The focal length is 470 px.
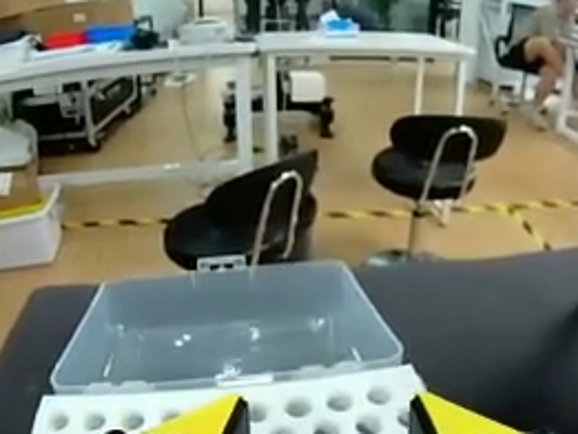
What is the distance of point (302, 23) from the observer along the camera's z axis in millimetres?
2865

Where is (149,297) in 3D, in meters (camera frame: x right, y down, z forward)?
(-0.076, 0.044, 0.246)

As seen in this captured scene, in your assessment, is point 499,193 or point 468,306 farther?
point 499,193

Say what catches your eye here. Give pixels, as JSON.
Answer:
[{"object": "clear plastic box", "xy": [220, 324]}]

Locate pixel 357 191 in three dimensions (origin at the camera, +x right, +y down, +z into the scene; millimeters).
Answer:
(327, -121, 2228)

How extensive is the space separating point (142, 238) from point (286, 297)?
1699mm

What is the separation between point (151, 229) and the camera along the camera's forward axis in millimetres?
1910

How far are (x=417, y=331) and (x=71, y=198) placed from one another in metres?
2.259

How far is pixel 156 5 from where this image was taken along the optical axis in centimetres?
508.6

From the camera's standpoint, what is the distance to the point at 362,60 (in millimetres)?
5276

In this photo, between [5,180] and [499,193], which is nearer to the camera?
[5,180]

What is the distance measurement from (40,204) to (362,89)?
10.072ft

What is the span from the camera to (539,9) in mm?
2984

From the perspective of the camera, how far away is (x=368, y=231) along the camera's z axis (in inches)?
74.57

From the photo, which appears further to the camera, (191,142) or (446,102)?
(446,102)

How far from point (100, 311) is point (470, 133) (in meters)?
1.046

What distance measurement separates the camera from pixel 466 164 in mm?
1187

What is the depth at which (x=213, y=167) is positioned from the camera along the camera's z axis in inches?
78.98
